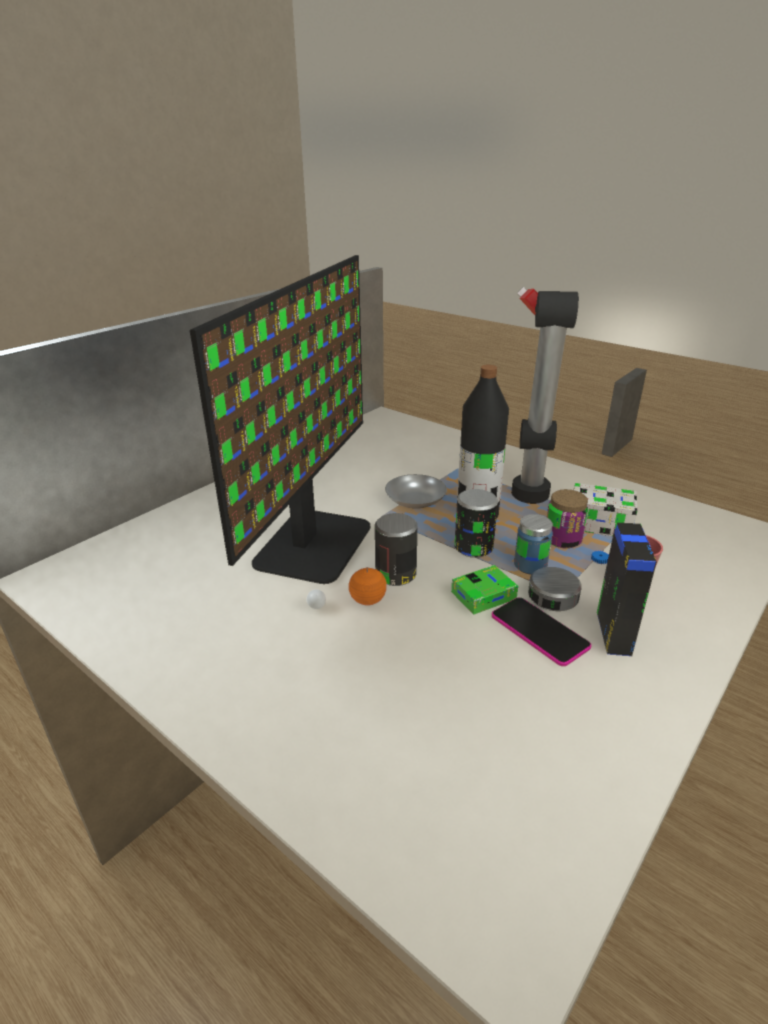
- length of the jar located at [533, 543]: 10.5 centimetres
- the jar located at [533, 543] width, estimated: 5.8 centimetres
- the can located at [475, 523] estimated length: 12.6 centimetres
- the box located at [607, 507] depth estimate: 121.1 centimetres
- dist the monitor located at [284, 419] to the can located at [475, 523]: 38.6 centimetres
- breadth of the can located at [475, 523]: 7.0 centimetres
